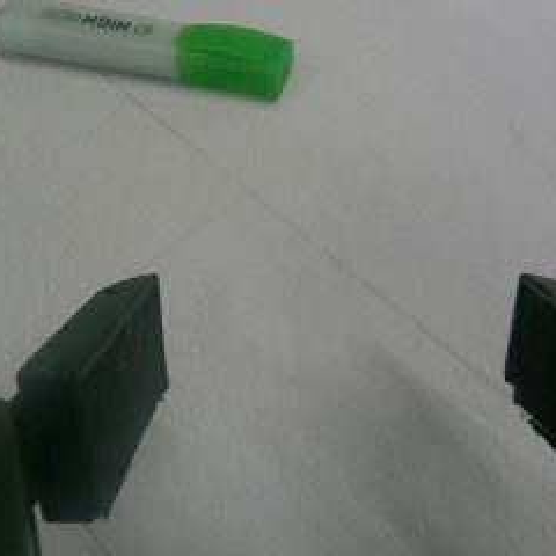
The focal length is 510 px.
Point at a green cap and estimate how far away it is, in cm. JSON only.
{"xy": [235, 59], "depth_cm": 18.2}
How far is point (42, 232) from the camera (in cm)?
15.8
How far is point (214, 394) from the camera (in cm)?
13.1
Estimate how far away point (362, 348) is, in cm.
13.8
